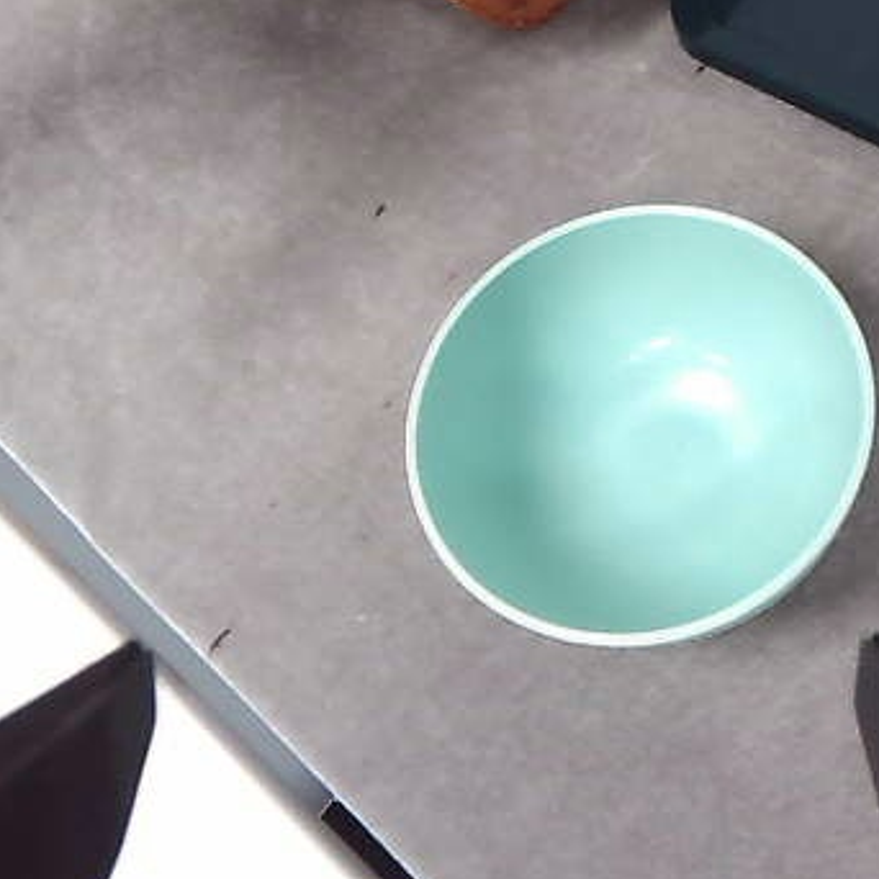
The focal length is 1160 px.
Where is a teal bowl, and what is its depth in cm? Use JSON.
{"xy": [643, 412], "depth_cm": 34.6}
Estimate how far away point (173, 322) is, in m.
0.428
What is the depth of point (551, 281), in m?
0.329
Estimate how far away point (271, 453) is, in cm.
39.1
